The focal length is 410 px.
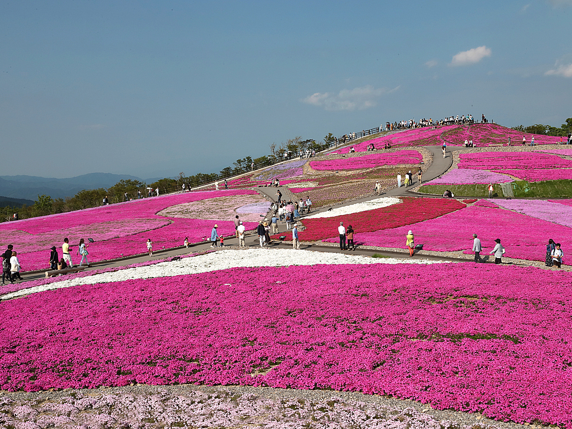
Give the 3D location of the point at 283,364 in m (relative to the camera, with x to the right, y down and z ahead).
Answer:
(-0.06, 5.07, 13.84)

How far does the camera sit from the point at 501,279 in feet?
66.2

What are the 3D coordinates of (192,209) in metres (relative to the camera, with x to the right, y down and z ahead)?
(-13.58, -0.69, 60.25)

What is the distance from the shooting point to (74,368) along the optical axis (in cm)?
1468

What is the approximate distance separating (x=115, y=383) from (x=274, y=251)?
1912 cm

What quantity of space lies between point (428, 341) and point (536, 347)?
350 centimetres

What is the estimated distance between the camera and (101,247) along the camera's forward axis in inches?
1502

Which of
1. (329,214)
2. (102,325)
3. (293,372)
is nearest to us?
(293,372)

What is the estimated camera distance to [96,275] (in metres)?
27.9

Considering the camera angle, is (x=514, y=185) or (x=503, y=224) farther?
(x=514, y=185)

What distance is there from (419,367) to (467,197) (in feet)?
141

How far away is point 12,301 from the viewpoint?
881 inches

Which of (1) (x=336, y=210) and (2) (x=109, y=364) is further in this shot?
(1) (x=336, y=210)

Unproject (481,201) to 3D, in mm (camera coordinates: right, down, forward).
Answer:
(23276, -1488, 47505)

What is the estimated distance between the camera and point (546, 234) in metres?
32.8

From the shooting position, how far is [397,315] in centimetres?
1710

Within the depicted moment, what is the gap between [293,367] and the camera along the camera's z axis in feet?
44.8

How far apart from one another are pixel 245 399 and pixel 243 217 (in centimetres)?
3861

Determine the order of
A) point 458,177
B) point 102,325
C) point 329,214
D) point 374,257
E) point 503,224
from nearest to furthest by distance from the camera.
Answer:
1. point 102,325
2. point 374,257
3. point 503,224
4. point 329,214
5. point 458,177

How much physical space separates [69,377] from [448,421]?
1207 cm

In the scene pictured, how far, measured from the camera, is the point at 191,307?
20.0 meters

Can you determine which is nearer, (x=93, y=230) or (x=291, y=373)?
(x=291, y=373)

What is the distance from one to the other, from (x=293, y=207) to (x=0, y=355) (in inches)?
1261
